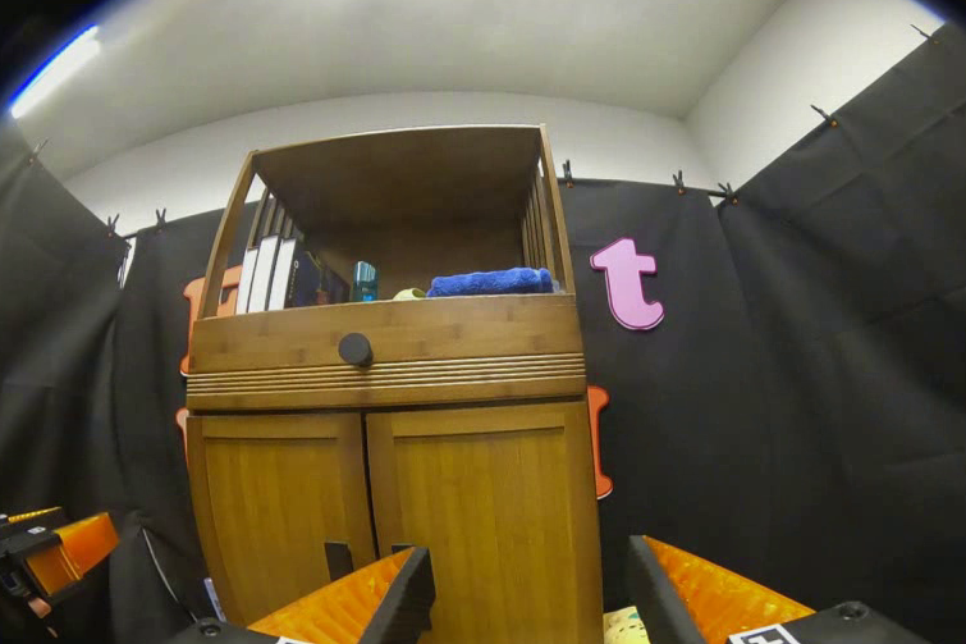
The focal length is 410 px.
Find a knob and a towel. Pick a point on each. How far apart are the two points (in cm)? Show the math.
Knob: pixel (355, 348), depth ≈ 46.1 cm
Towel: pixel (490, 281), depth ≈ 55.7 cm
Difference in the image plane ≈ 19.2 cm
Depth difference = 55.7 - 46.1 = 9.6 cm
Straight-line distance = sqrt(difference in the image plane^2 + depth difference^2) = sqrt(19.2^2 + 9.6^2) = 21.5 cm
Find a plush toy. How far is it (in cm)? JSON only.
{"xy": [626, 636], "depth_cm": 64.0}
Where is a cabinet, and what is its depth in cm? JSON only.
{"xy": [394, 414], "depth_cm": 48.6}
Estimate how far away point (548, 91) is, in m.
1.916
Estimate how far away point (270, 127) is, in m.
1.515
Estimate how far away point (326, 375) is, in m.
0.480
